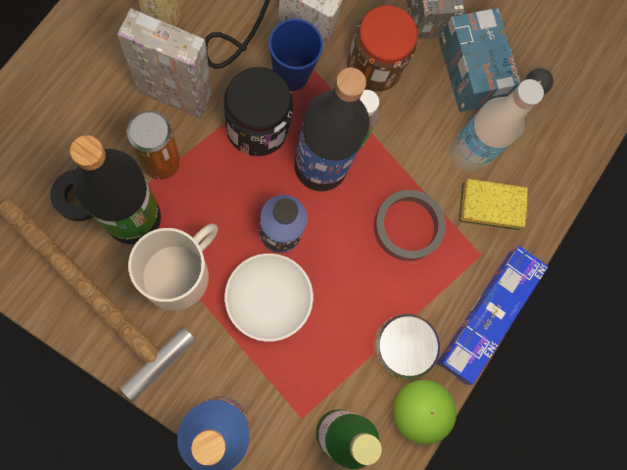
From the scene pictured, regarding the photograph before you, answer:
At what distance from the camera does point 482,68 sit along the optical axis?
1.01 m

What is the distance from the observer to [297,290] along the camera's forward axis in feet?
3.25

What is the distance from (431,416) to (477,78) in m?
0.46

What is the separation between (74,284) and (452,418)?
512 millimetres

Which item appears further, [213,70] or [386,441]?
[213,70]

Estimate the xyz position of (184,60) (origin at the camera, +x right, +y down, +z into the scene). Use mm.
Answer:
(-150, -204, 858)

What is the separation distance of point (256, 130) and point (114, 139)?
22.2 cm

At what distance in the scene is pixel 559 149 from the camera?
1.08 metres

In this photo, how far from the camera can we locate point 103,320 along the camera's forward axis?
0.96m

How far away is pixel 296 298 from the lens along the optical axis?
0.99 m

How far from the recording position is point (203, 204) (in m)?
1.01

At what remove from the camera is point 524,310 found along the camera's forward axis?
186.9cm

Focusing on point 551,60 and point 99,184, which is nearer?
point 99,184

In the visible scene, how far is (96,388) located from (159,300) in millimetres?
972

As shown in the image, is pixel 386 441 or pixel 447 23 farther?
pixel 447 23

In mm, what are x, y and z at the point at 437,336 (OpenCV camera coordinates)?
(164, 134, 975)

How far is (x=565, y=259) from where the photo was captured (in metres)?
1.91
